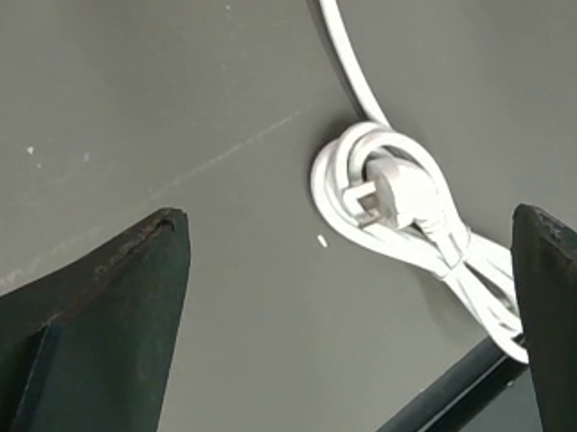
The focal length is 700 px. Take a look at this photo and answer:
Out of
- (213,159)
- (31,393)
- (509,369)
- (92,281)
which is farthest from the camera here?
(509,369)

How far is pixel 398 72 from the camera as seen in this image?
1.146ft

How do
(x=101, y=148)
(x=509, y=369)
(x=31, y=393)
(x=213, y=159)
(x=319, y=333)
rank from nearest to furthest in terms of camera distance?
(x=31, y=393) < (x=101, y=148) < (x=213, y=159) < (x=319, y=333) < (x=509, y=369)

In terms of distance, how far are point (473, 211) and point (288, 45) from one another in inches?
5.96

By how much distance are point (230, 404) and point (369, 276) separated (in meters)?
0.093

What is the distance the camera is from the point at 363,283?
0.371m

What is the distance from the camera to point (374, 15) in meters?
0.335

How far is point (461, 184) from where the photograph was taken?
387mm

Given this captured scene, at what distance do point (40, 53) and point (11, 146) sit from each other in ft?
0.123

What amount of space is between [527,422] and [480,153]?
18.4 centimetres

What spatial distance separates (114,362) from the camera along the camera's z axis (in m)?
0.109

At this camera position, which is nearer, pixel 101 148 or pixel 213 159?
pixel 101 148

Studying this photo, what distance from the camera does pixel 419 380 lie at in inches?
16.04

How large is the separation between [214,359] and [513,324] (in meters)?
0.168

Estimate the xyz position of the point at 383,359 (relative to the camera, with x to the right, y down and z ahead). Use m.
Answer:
(0.052, 0.077, 0.390)

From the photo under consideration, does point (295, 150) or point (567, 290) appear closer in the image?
point (567, 290)

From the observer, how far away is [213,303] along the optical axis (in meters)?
0.333

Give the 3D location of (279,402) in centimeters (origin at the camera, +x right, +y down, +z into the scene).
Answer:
(-0.4, 9.2, 36.4)

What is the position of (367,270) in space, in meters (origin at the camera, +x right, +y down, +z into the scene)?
(0.042, 0.028, 0.371)

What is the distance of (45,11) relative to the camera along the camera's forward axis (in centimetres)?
26.9

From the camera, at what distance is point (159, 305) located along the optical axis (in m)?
0.132

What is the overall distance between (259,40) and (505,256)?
192mm
